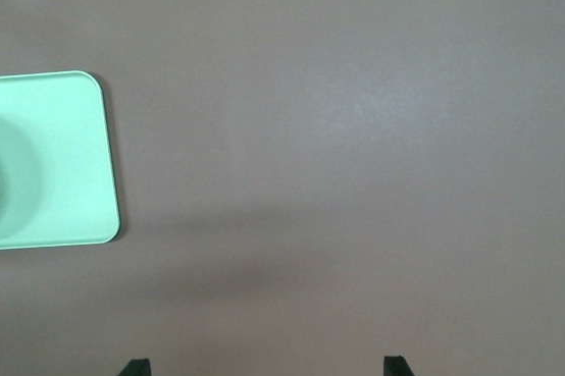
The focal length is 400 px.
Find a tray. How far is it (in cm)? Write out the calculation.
Pixel: (37, 131)
Edge pixels: (33, 74), (43, 245)
Size in the image = √((43 − 33)² + (245 − 74)²) = 171 px
True size ≈ 26.6 cm
Distance from the camera = focal length × true size / size in the image = 400 × 26.6 / 171 = 62.2 cm
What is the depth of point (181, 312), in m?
0.65
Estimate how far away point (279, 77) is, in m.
0.59
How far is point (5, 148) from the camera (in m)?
0.61
